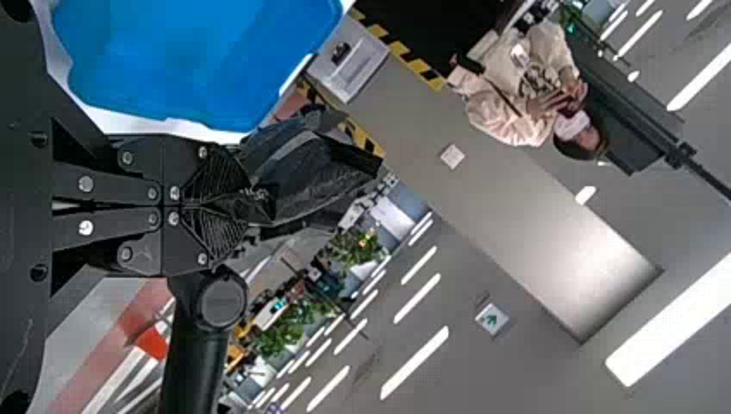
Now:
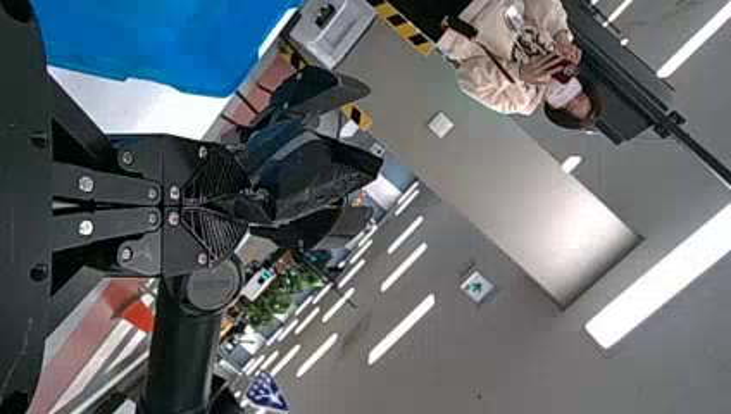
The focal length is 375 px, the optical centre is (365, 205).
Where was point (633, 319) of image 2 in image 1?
[656, 355]
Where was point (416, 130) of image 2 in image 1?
[429, 160]
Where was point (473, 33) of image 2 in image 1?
[480, 70]
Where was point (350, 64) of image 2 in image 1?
[364, 98]
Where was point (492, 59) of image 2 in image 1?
[499, 94]
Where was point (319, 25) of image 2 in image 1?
[335, 62]
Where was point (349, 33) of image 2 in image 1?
[363, 69]
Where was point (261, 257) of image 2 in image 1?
[273, 287]
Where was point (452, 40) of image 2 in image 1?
[461, 76]
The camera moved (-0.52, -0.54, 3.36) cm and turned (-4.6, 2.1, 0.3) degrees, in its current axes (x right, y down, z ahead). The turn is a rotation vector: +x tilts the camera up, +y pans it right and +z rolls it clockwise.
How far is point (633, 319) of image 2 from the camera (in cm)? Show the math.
Match in image 1: (656, 355)
Lens distortion: small
Without the rotation = (656, 355) rotated by (4.6, -2.1, -0.3) degrees = (628, 316)
Disparity in x = 628 - 633 = -5 px, too small to triangulate
Depth by eye ≈ 199.5 cm
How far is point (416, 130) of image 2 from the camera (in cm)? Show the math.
Match in image 1: (429, 160)
Lens distortion: small
Without the rotation = (429, 160) rotated by (4.6, -2.1, -0.3) degrees = (415, 129)
Disparity in x = 415 - 416 = -1 px, too small to triangulate
Depth by eye ≈ 244.6 cm
